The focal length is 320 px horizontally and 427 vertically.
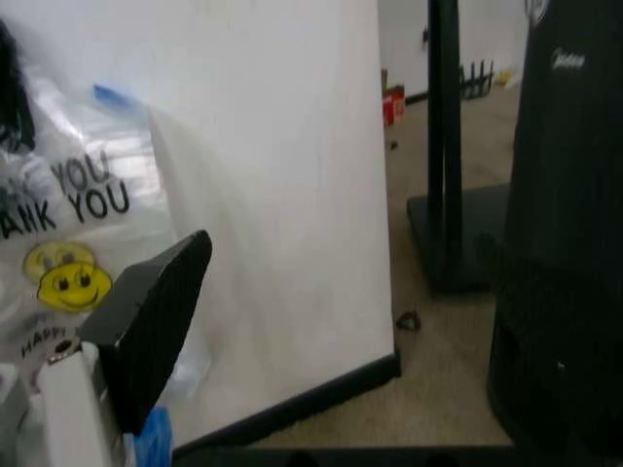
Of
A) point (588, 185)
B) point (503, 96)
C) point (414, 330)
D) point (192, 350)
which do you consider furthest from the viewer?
point (503, 96)

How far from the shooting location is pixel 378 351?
66.5cm

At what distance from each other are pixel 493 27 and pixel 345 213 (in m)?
2.837

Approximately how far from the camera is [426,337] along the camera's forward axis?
778 millimetres

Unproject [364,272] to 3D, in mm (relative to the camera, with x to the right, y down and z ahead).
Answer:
(106, 50, 600)

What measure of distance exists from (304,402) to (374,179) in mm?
365

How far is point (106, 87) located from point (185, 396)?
13.53 inches

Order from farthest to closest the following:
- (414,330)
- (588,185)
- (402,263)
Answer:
(402,263) > (414,330) > (588,185)

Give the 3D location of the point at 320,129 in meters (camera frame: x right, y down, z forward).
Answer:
(0.019, -0.129, 0.504)

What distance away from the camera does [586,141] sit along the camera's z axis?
35.2 centimetres

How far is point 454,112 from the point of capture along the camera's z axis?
816 mm

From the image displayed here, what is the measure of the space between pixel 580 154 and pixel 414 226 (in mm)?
701

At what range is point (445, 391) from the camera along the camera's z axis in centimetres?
65.8

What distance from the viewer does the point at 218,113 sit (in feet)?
1.501

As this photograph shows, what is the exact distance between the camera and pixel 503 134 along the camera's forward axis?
1823mm

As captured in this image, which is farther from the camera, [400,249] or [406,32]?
[406,32]

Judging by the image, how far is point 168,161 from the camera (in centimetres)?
45.6

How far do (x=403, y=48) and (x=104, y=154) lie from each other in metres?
2.608

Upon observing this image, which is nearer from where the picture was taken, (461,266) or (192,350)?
(192,350)

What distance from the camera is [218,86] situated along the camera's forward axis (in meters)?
0.448

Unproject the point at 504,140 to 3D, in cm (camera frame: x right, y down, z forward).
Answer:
(110.7, -41.2, 176.7)

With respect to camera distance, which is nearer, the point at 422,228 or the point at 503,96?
the point at 422,228

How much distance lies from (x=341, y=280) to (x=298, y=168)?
18.1 cm
